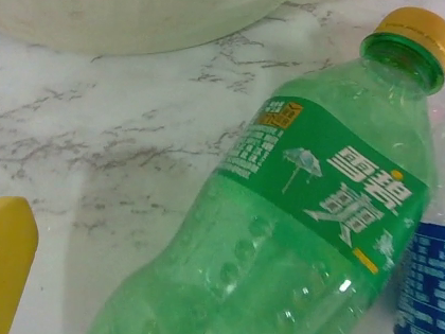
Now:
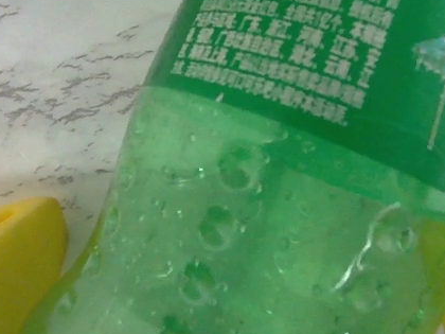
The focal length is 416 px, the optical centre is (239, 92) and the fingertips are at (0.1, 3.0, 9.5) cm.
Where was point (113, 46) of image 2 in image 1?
[139, 122]
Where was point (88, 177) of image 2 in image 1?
[114, 206]
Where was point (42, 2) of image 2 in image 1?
[97, 91]
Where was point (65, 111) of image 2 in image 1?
[104, 162]
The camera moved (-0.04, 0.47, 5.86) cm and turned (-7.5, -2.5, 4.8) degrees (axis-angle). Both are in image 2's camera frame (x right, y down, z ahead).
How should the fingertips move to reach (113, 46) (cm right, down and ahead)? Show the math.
Same point in image 1: (139, 122)
Lens distortion: small
Corrected for the turn = (139, 122) rotated by (7.5, 2.5, -4.8) degrees = (159, 75)
Shift in x = 159 - 113 = 46 px
Pixels from centre = 159 - 239 = -80 px
Depth = (focal length * move right - pixels from centre * move ahead) / shift = (416 * (-0.04) - (-80) * 5.86) / 46 = (-16.64 - (-468.8)) / 46 = 452.16 / 46 = 9.8 cm
Right of the camera = (x - centre x) * depth / focal length = (113 - 239) * 9.8 / 416 = -3.0 cm
Down from the camera = (y - centre y) * depth / focal length = (46 - 92) * 9.8 / 416 = -1.1 cm
Offset = (right, down, depth) - fingertips = (-3.0, -1.1, 9.8) - (0.1, 3.0, 9.5) = (-3.1, -4.1, 0.3) cm
Is that point where the fingertips would close? no
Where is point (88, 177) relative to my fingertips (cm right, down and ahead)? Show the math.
Same point in image 1: (114, 206)
Lens distortion: small
Corrected for the turn = (114, 206) rotated by (7.5, 2.5, -4.8) degrees = (144, 157)
Shift in x = 144 - 88 = 56 px
Pixels from centre = 144 - 239 = -95 px
Depth = (focal length * move right - pixels from centre * move ahead) / shift = (416 * (-0.04) - (-95) * 5.86) / 56 = (-16.64 - (-556.7)) / 56 = 540.06 / 56 = 9.6 cm
Right of the camera = (x - centre x) * depth / focal length = (88 - 239) * 9.6 / 416 = -3.5 cm
Down from the camera = (y - centre y) * depth / focal length = (177 - 92) * 9.6 / 416 = 2.0 cm
Offset = (right, down, depth) - fingertips = (-3.5, 2.0, 9.6) - (0.1, 3.0, 9.5) = (-3.6, -1.0, 0.1) cm
Is that point where the fingertips would close? maybe
